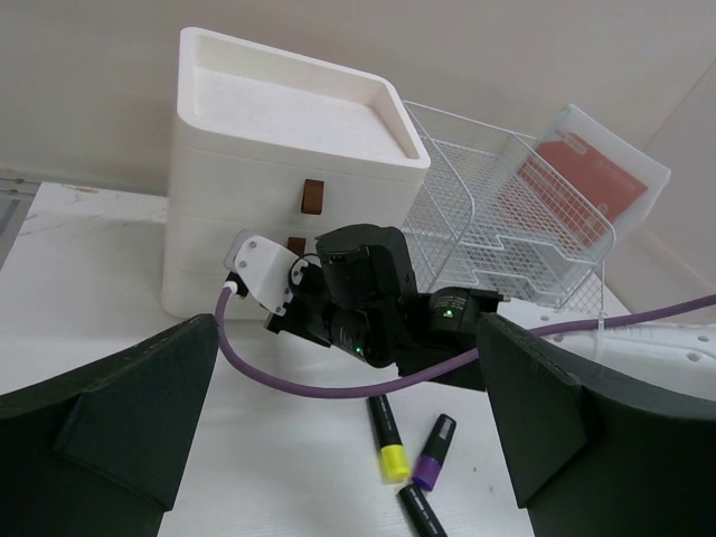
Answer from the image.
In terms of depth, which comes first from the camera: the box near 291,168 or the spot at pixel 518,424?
spot at pixel 518,424

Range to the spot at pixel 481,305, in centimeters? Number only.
35.4

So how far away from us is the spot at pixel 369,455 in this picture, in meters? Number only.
0.486

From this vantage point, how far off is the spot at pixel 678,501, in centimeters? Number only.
5.9

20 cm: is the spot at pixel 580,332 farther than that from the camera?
Yes.

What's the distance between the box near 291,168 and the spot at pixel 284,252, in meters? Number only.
0.088

